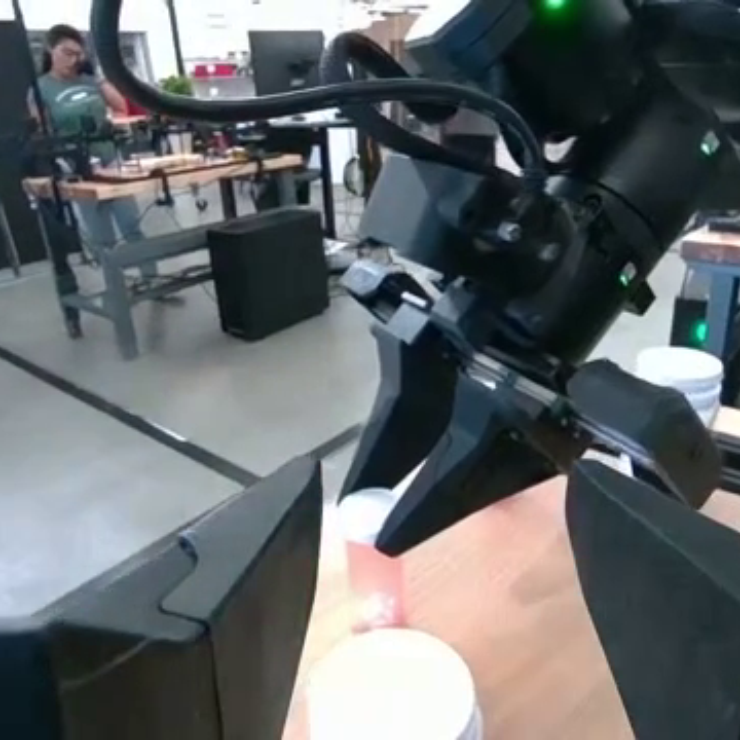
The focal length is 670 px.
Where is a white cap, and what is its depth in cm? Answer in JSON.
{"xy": [389, 689], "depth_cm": 15.4}
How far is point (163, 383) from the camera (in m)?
2.89
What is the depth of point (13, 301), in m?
4.08
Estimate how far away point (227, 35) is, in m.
4.65
